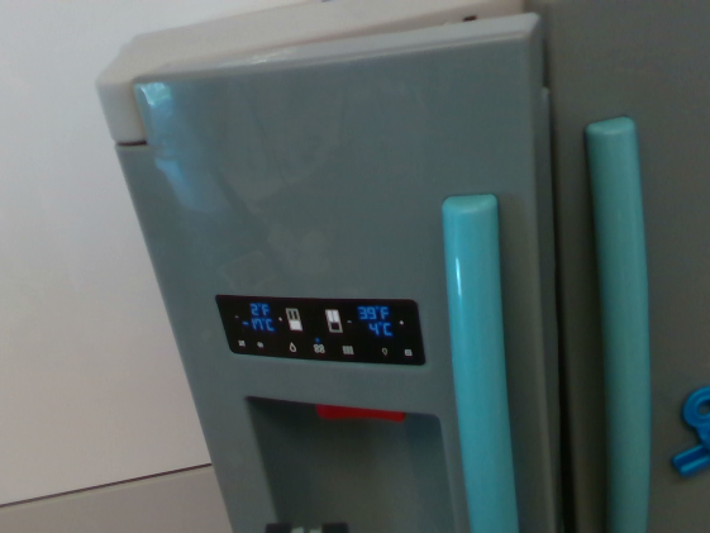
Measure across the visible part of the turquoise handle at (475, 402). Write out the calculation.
Actual span: about 1.8 cm
Edges: (456, 404), (507, 400)
Apparent span = sqrt((507 - 456)^2 + (404 - 400)^2) = 51 px
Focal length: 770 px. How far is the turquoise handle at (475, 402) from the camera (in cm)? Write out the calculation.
Distance = focal length * actual span / apparent span = 770 * 1.8 / 51 = 27.2 cm
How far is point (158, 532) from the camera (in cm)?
64.4
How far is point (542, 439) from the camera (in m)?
0.294
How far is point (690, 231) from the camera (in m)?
0.330
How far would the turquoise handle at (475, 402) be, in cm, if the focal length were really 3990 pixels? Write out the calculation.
Distance = focal length * actual span / apparent span = 3990 * 1.8 / 51 = 140.8 cm
